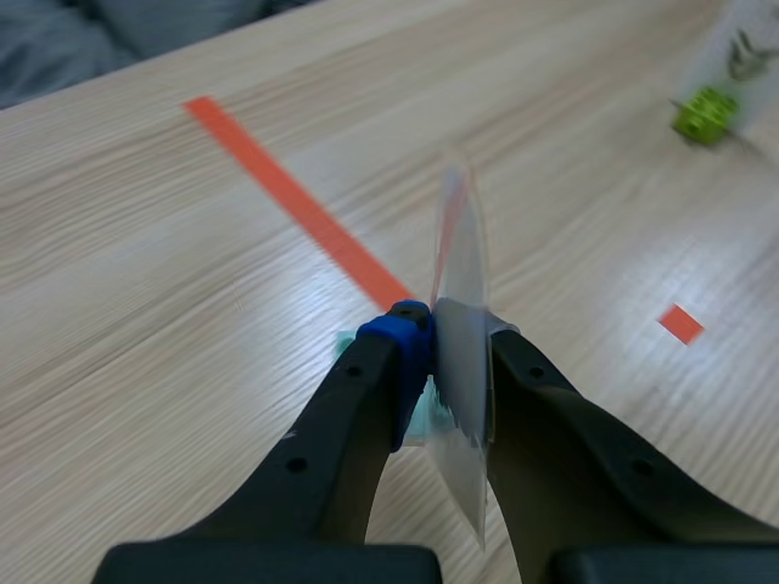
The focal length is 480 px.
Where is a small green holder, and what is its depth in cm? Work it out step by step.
Pixel: (706, 116)
Edges: (684, 103), (728, 127)
Apparent size = √((728 - 684)² + (127 - 103)²) = 50 px
True size ≈ 3.4 cm
Depth = focal length · true size / apparent size = 480 · 3.4 / 50 = 32.6 cm
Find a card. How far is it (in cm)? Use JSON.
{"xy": [463, 365], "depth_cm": 10.6}
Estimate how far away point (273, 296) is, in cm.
25.7
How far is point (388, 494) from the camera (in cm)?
21.0
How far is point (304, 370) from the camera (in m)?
0.237
